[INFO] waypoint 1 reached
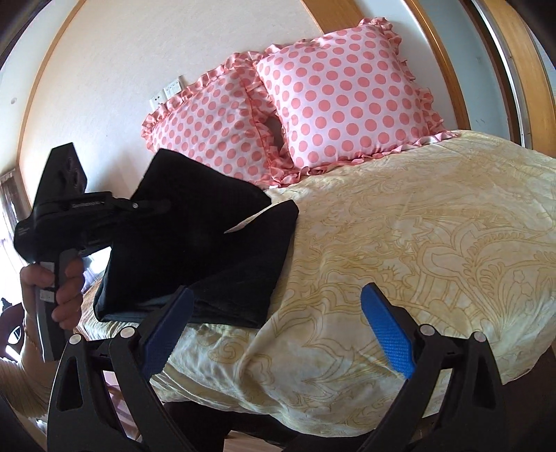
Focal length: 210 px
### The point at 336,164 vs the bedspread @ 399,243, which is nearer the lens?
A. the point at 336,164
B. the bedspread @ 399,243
B

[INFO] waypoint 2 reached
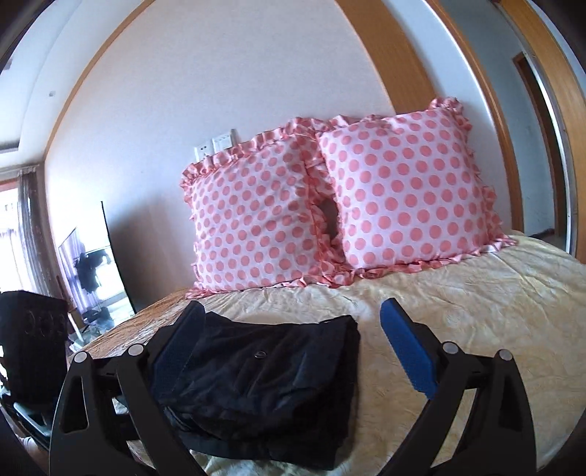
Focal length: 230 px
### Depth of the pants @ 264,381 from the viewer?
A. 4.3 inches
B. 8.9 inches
B

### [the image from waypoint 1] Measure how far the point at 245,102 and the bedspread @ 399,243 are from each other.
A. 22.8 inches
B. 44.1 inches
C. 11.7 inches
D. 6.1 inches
A

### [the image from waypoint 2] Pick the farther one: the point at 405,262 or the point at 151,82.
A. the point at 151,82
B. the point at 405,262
A

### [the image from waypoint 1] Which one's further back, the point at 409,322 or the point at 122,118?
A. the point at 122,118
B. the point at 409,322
A

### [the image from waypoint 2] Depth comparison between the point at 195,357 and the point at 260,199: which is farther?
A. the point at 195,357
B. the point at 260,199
B

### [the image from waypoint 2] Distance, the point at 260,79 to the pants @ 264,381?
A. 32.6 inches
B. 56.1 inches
A

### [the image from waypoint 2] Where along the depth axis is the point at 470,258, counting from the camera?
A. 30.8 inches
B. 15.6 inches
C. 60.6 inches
B

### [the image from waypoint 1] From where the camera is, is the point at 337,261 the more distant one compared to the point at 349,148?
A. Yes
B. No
B

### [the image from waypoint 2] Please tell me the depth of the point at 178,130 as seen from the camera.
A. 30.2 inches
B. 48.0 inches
A

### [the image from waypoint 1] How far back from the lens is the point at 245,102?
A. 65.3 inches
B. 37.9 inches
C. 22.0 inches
C

